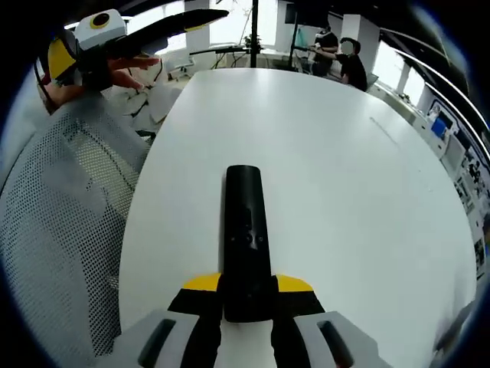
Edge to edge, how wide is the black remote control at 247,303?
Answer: 0.034m
